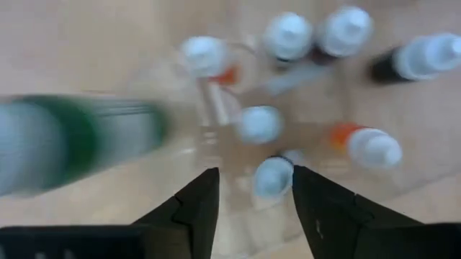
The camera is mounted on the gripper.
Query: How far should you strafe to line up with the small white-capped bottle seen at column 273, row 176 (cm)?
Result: 1.1 centimetres right
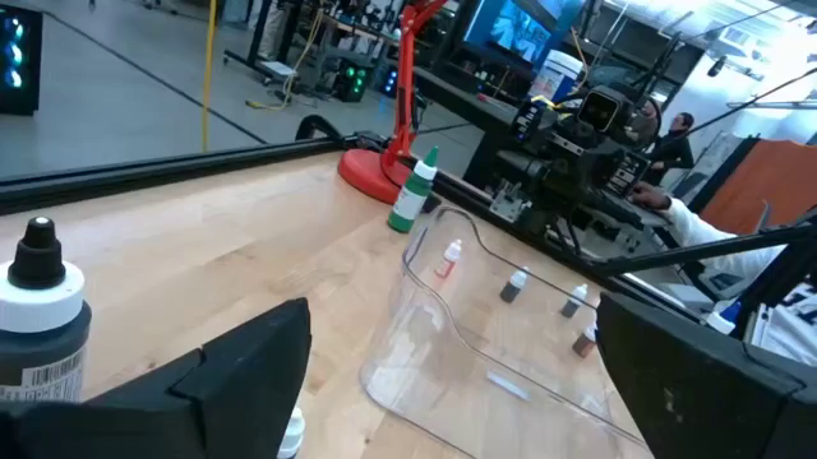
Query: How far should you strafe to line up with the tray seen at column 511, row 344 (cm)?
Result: 9.1 centimetres right
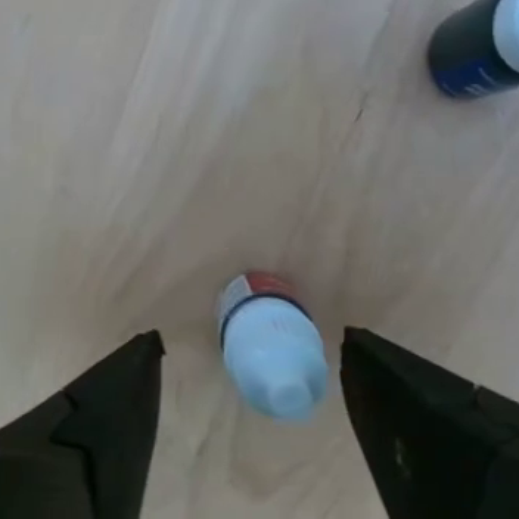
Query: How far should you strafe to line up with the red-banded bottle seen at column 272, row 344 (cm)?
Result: 0.2 centimetres right
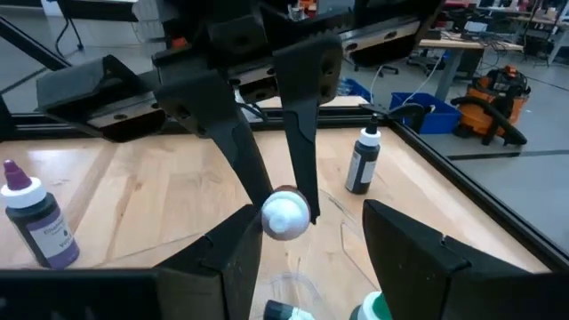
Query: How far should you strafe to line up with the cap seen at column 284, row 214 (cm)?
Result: 1.1 centimetres left
